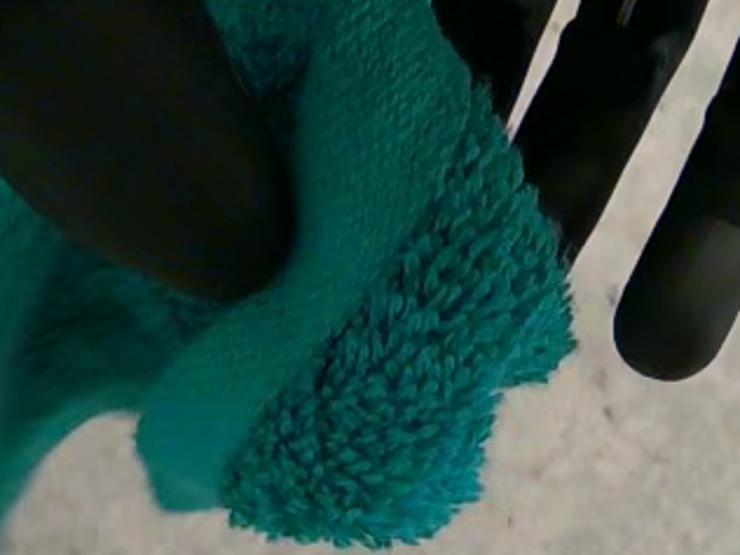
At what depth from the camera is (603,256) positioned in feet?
2.107

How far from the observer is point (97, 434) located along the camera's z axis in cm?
55.1

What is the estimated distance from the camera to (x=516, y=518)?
594 millimetres

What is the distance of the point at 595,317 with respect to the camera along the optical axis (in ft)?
2.075

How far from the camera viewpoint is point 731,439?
0.638 m

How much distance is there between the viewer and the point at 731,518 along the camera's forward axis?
2.054ft

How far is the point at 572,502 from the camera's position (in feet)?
1.982

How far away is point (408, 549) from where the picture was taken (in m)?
0.586
